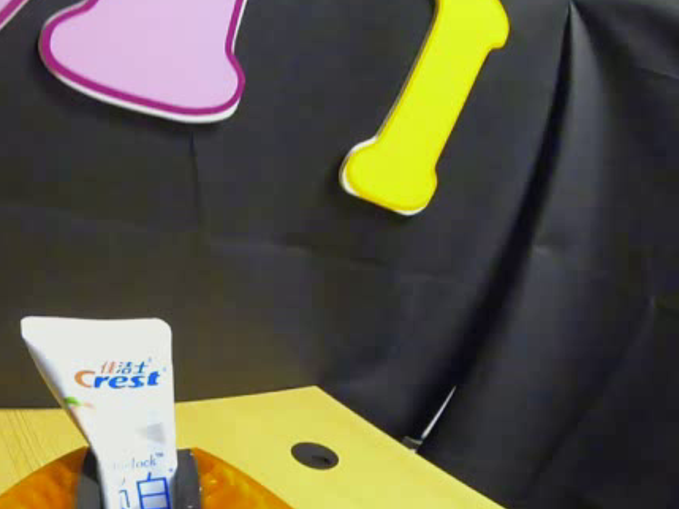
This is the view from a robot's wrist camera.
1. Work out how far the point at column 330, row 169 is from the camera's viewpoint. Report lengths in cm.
44 cm
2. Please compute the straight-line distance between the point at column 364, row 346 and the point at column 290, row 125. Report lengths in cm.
35 cm
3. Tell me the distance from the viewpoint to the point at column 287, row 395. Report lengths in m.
0.56 m
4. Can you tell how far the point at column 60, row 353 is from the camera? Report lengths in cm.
11 cm
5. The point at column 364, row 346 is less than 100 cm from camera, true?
yes
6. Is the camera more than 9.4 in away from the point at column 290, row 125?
yes
